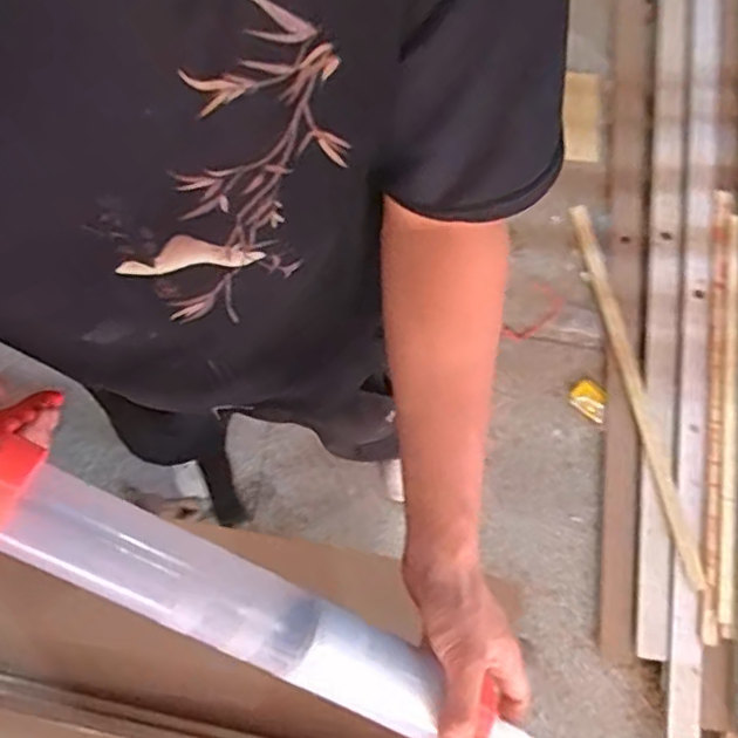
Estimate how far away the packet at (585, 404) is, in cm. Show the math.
Edges: (589, 378), (589, 420)
True size ~ 9.7 cm
Size in pixels = 420 - 378 = 42 px
Focal length ~ 690 px
Depth = focal length * true size / size in pixels = 690 * 9.7 / 42 = 159.4 cm
